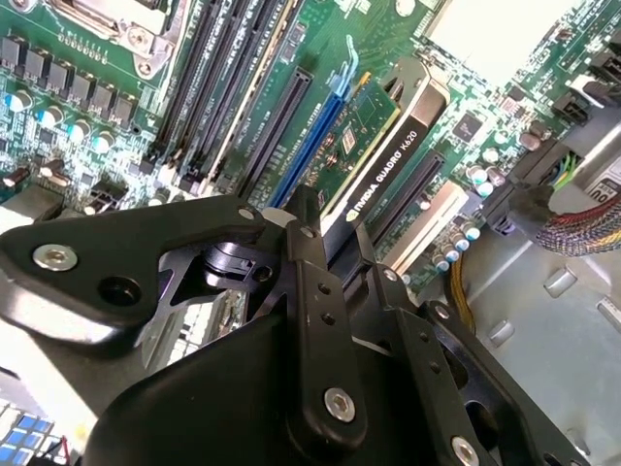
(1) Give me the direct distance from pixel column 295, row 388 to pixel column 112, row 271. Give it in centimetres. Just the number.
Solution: 4.0
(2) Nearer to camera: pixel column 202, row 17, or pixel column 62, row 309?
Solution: pixel column 62, row 309
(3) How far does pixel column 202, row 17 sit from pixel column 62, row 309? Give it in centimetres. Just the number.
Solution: 15.3
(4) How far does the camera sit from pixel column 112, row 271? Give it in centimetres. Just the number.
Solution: 7.0
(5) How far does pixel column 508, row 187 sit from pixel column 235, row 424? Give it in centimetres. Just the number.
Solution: 19.3
